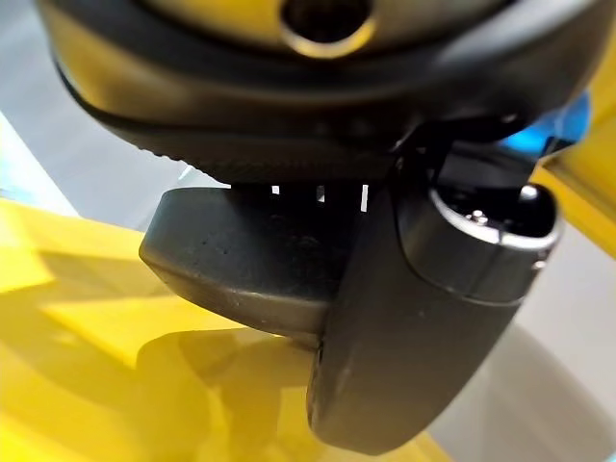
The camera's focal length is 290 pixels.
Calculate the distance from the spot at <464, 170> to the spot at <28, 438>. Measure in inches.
approx. 5.9 inches
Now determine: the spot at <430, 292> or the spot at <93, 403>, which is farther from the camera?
the spot at <93, 403>
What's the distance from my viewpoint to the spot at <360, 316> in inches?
approx. 2.8 inches
